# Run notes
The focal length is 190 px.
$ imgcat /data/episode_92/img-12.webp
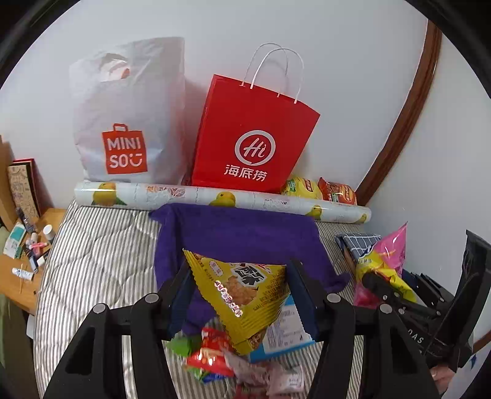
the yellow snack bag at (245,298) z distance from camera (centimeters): 9.3
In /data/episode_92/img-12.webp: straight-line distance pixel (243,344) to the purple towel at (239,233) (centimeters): 32.2
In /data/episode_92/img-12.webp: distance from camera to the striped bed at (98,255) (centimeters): 25.7
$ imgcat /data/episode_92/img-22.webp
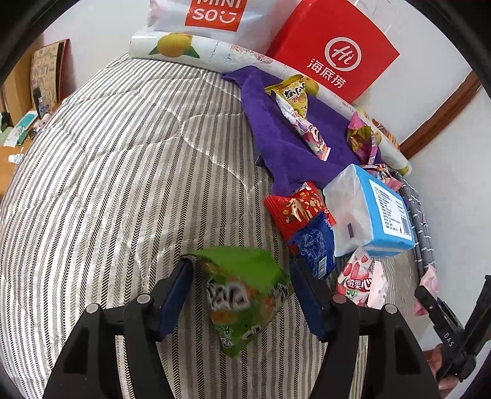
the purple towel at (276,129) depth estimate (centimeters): 16.3
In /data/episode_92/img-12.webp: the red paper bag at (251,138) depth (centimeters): 35.1
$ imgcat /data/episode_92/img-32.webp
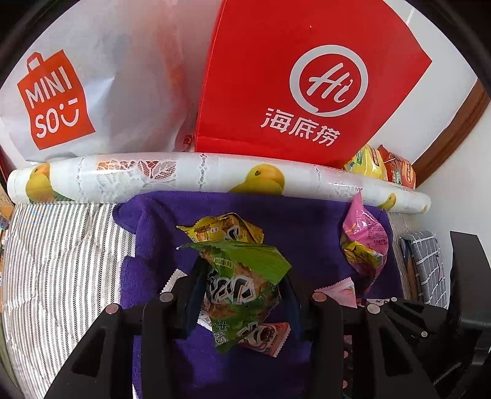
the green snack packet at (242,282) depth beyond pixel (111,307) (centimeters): 3.3
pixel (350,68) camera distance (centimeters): 11.3
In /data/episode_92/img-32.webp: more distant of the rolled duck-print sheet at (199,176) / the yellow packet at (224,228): rolled duck-print sheet
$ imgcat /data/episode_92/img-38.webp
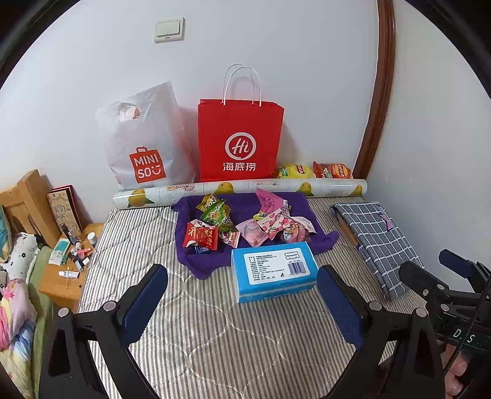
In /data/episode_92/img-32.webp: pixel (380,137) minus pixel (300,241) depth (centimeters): 12.4
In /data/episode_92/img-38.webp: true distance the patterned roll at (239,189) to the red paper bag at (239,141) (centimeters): 13.2
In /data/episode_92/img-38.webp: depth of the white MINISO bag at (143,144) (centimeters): 40.3
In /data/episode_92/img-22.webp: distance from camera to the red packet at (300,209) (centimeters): 16.0
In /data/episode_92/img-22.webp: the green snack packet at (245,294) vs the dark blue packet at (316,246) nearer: green snack packet
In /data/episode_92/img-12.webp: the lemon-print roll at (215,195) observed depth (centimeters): 37.4
